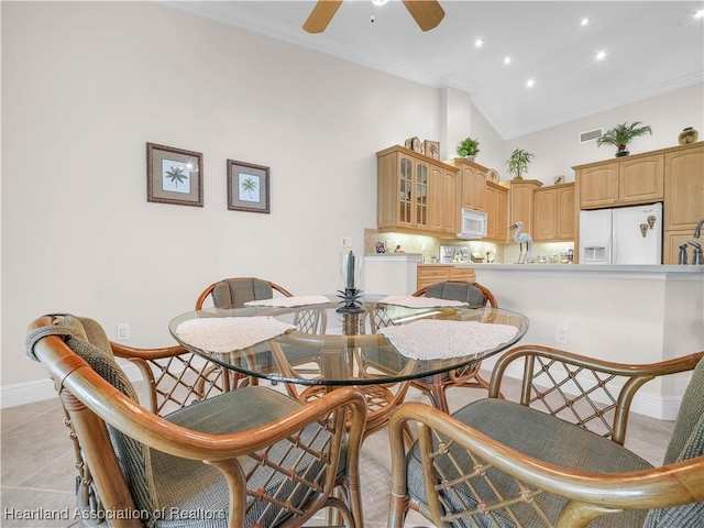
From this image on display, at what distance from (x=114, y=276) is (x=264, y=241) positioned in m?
1.22

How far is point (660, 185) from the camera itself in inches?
159

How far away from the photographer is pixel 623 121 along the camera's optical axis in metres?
4.77

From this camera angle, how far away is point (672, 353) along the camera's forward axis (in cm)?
186

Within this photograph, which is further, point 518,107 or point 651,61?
point 518,107

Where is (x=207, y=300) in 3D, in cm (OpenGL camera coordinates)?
(-127, -32, -276)

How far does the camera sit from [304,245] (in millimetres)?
3340

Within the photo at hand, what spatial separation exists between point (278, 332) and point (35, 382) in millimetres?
2223

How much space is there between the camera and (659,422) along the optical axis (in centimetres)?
183

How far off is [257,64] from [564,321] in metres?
3.46

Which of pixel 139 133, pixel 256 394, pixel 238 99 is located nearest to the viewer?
pixel 256 394

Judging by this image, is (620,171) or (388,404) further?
(620,171)

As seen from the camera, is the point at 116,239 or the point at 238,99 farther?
the point at 238,99

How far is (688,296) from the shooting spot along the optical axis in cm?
184

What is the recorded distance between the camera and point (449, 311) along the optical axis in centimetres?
145

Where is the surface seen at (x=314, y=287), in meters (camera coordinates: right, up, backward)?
(-0.41, -0.26, -3.38)

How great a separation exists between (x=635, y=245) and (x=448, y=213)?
8.03ft

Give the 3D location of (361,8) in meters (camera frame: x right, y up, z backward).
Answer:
(0.09, 2.49, -3.06)

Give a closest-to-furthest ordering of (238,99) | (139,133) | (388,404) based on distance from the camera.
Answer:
(388,404) < (139,133) < (238,99)

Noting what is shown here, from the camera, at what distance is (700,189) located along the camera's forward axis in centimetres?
376

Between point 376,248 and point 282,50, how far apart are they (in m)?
2.35

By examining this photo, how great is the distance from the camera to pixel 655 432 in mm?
1730

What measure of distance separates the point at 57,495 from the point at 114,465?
3.94ft
